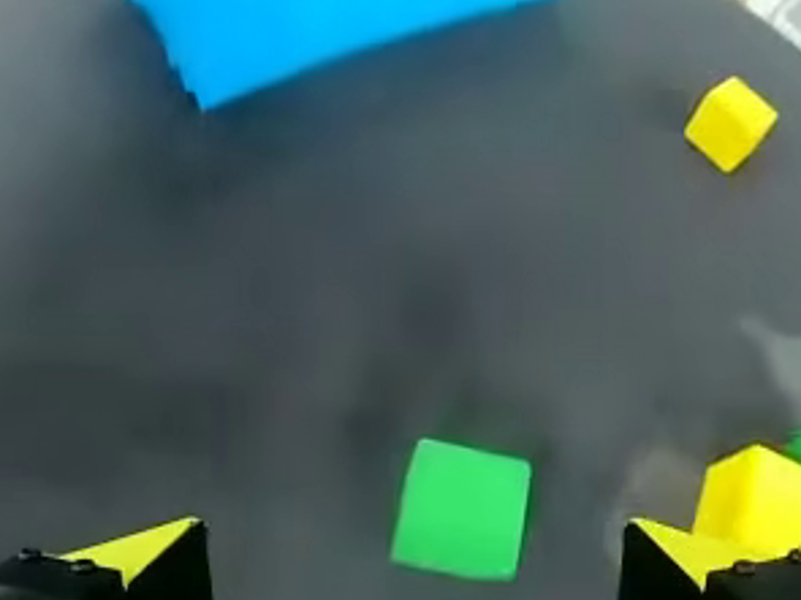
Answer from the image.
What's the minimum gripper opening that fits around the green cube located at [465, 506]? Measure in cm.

Approximately 3.0 cm.

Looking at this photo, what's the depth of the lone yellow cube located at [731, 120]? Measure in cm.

It's 21.8 cm away.

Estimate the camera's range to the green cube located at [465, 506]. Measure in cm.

Its depth is about 12.9 cm.

